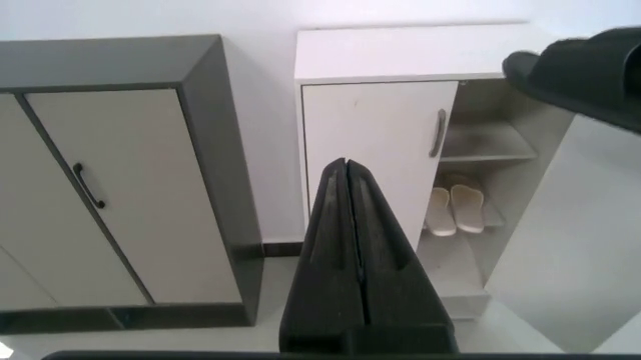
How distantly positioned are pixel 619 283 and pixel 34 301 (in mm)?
1534

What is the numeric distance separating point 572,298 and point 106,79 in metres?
1.116

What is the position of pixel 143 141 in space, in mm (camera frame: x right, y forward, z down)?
(-334, 637, -84)

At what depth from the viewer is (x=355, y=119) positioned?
62.3 cm

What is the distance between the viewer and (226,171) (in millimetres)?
833

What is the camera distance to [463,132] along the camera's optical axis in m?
0.847

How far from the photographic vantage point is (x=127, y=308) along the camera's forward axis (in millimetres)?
1064

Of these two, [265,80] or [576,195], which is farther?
[265,80]

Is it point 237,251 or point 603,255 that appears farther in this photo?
point 237,251

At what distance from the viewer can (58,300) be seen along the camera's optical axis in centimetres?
99.8

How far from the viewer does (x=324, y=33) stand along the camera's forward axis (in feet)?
2.601

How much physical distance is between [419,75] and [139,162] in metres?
0.560

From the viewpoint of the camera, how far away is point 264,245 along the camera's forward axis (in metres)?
1.314

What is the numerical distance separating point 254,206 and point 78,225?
520mm

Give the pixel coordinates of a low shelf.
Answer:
(456,233)

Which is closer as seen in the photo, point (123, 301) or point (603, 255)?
point (603, 255)

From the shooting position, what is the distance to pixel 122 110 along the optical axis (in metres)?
0.596

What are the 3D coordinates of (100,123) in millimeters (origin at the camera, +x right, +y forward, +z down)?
(-402, 612, -114)
